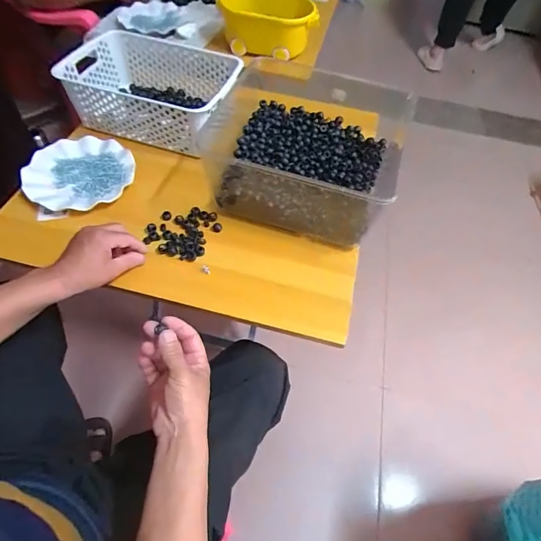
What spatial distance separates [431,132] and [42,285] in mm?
1482

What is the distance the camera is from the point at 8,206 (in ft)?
1.992

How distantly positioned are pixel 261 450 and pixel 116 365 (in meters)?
0.405

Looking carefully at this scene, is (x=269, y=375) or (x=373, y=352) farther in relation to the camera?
(x=373, y=352)

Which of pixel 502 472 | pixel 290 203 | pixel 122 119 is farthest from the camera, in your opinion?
pixel 502 472

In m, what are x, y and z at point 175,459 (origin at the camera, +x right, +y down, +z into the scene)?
(-0.099, 0.197, 0.391)

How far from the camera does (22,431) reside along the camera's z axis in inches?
20.12

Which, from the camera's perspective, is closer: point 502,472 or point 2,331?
point 2,331

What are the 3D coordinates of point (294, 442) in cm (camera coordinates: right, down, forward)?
(5.8, 41.7, 91.4)

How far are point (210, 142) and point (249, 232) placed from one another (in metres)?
0.203

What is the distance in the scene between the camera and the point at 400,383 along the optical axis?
4.217 feet

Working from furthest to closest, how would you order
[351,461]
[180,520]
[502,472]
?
1. [502,472]
2. [351,461]
3. [180,520]

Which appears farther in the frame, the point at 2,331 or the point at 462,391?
the point at 462,391

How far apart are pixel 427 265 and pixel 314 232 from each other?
0.817m

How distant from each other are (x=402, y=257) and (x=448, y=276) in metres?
0.161

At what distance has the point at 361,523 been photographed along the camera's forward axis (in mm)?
871

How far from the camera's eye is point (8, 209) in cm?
61.0

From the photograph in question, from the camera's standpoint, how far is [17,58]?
3.867 ft

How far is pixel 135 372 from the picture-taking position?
0.919 metres

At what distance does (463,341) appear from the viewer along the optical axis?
1.235 metres

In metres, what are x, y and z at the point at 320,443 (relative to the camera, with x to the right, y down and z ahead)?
(0.123, 0.428, 0.929)

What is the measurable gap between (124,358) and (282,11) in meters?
0.967

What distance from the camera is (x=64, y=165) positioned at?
0.681 metres
